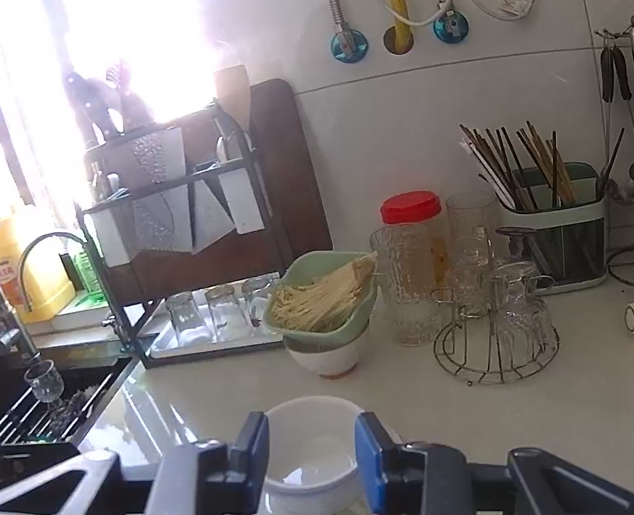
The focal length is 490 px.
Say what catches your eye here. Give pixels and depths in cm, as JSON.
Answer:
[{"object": "bowls", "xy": [311, 434], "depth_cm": 46.6}]

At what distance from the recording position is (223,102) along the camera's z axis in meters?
0.648

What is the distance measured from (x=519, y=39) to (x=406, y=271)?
0.403 meters

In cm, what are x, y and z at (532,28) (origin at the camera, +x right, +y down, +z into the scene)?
(32.9, -35.7, 64.0)

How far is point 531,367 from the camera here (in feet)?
1.804

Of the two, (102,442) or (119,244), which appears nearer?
(102,442)

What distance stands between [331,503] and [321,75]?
604 mm

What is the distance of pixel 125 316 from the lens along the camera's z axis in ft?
2.460

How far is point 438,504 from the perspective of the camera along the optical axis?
6.8 cm

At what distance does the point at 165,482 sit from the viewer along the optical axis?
0.243 ft

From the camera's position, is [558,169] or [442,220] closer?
[558,169]

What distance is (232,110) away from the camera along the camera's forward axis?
0.647 m

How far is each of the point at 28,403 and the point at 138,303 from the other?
1.090ft

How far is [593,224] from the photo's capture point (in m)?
0.643

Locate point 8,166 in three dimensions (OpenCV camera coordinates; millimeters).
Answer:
(-721, -231, 973)

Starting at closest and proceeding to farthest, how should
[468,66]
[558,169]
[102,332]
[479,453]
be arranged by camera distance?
[479,453]
[558,169]
[468,66]
[102,332]

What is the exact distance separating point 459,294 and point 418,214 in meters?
0.141

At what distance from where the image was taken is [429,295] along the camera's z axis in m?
0.640
